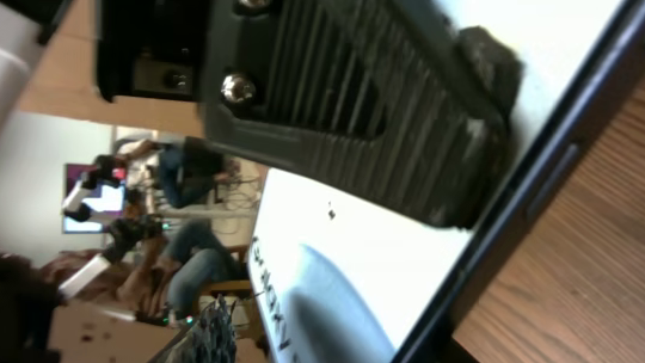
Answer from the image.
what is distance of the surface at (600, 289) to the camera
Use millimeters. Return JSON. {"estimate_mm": 269}
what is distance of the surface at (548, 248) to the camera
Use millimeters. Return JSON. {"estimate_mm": 302}
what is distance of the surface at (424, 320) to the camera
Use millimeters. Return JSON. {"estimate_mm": 65}
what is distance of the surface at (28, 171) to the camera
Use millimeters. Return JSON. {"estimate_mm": 3360}
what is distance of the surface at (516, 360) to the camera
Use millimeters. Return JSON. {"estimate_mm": 318}
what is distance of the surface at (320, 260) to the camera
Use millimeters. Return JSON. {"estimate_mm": 101}
